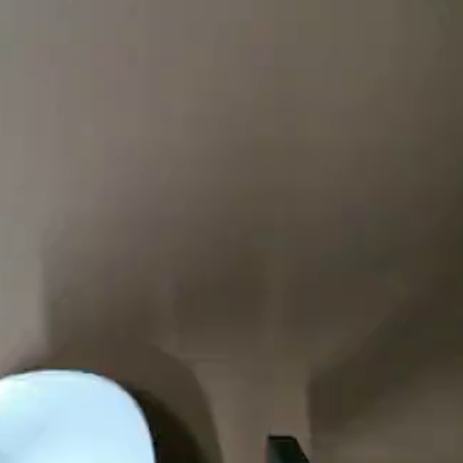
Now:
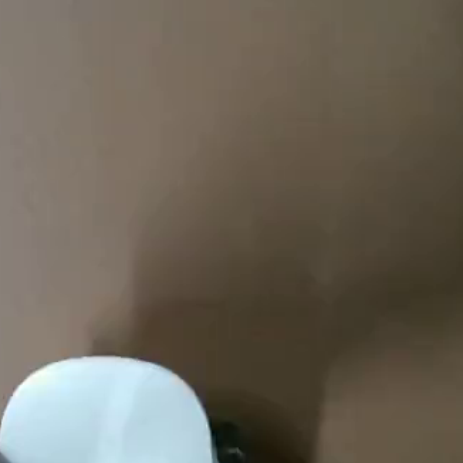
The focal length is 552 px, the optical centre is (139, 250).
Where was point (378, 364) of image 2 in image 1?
[374, 336]
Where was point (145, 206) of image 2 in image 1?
[100, 156]
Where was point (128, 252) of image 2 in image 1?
[82, 210]
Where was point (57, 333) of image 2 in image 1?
[4, 305]
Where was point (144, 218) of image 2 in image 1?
[99, 169]
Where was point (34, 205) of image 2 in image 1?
out of view
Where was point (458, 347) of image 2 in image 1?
out of view
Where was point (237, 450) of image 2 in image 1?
on the gripper
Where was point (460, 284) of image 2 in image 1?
out of view
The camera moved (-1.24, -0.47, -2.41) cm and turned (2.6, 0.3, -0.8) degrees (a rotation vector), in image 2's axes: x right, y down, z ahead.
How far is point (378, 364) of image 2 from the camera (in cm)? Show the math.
In image 1: (374, 336)
Lens distortion: small
Corrected for the turn = (374, 336) rotated by (-2.6, -0.3, 0.8) degrees = (371, 365)
Parallax in x = 371 - 378 = -7 px, too small to triangulate
Depth ≈ 17.5 cm
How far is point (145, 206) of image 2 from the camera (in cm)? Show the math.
In image 1: (100, 156)
Lens distortion: small
Corrected for the turn = (100, 156) rotated by (-2.6, -0.3, 0.8) degrees = (98, 181)
Parallax in x = 98 - 145 = -47 px
Pixels from centre = 98 - 139 = -41 px
Depth = (focal length * move right - pixels from centre * move ahead) / parallax = (552 * (-1.24) - (-41) * (-2.41)) / (-47) = (-684.48 - 98.81) / (-47) = -783.29 / (-47) = 16.7 cm
